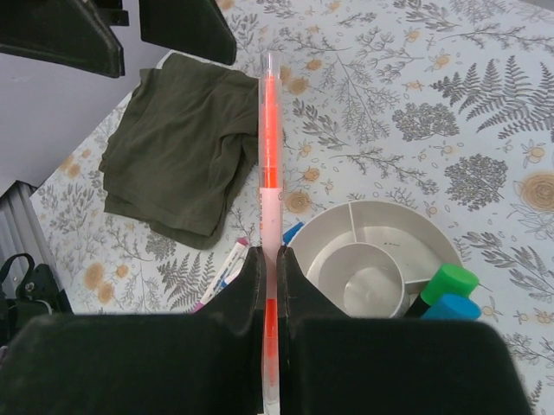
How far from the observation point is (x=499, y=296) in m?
0.31

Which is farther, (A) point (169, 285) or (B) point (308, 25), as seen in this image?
(B) point (308, 25)

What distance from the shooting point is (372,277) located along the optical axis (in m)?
0.33

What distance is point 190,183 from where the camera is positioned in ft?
1.50

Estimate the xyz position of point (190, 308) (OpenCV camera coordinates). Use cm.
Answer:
(-10.9, 12.2, 42.5)

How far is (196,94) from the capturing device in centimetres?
51.1

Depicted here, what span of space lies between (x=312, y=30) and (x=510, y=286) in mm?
422

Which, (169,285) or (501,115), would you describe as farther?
(169,285)

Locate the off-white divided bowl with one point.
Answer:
(345, 226)

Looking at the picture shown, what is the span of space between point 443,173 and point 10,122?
69.0 centimetres

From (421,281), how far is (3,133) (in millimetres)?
705

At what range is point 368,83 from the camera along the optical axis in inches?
17.16

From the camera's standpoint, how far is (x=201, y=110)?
0.49 meters

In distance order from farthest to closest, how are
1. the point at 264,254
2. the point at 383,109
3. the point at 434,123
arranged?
the point at 383,109 → the point at 434,123 → the point at 264,254

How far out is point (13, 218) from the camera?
638 mm

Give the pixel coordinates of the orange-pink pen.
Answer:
[270, 146]

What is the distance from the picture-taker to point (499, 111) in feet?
1.19

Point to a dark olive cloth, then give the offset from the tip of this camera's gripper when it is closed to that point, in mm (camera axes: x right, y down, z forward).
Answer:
(186, 146), offset (-126, -110, 329)

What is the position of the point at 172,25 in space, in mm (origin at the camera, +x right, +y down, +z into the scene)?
(-59, -105, 191)

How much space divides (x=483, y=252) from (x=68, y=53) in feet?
1.16
